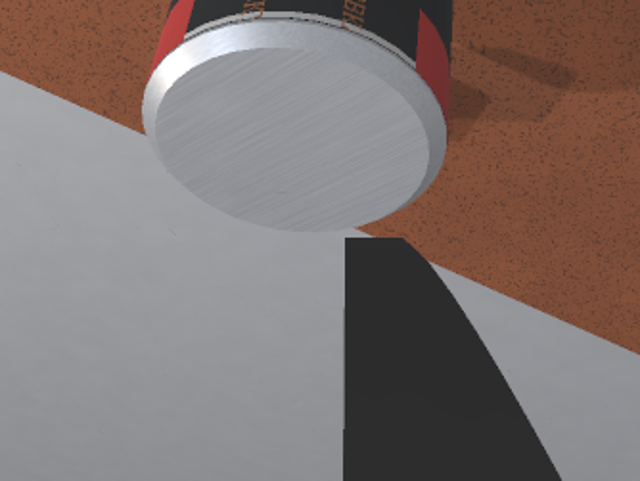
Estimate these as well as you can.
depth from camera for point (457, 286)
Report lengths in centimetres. about 193.1 centimetres
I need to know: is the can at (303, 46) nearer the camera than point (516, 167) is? yes
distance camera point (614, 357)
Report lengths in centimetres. about 206.3 centimetres
